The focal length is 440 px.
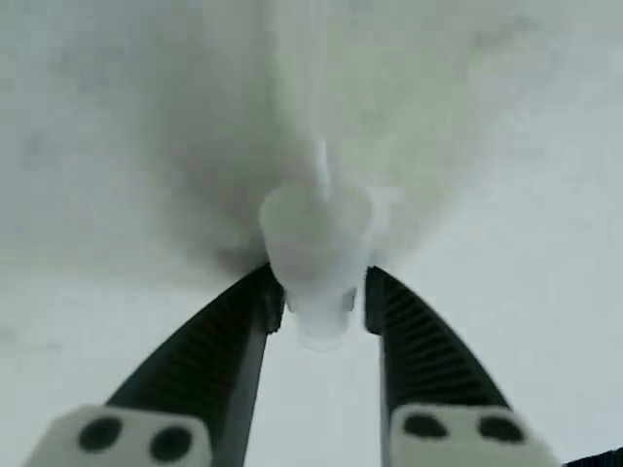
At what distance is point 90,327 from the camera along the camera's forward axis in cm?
14.5

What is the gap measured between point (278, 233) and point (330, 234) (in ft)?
0.048

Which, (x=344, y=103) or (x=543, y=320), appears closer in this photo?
(x=344, y=103)

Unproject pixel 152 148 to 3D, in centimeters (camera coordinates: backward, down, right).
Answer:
(-10.6, -2.1, -4.1)

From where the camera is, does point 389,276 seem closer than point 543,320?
Yes

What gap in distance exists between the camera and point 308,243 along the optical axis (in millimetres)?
124

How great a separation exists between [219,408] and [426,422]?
3.9 centimetres

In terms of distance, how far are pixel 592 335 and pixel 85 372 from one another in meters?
0.221

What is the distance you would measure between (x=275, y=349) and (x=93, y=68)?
0.388 ft

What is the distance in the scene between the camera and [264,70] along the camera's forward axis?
0.097 m

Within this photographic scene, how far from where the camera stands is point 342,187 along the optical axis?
12.3 centimetres

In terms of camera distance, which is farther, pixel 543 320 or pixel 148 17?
pixel 543 320

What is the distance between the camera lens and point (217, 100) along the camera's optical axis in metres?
0.100

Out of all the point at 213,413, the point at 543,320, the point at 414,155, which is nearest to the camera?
the point at 213,413

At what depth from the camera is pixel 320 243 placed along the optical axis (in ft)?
0.409

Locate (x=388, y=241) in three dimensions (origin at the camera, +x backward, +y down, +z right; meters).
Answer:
(-0.142, 0.003, 0.021)

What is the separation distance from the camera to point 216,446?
78 millimetres

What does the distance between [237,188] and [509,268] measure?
10.5 cm

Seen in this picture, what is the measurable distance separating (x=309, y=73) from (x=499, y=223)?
8.3 cm

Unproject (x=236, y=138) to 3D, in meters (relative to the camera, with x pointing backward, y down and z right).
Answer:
(-0.108, -0.023, -0.021)

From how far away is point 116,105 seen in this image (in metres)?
0.097

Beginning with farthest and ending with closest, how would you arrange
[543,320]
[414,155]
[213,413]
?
1. [543,320]
2. [414,155]
3. [213,413]

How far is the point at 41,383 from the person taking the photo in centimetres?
16.1
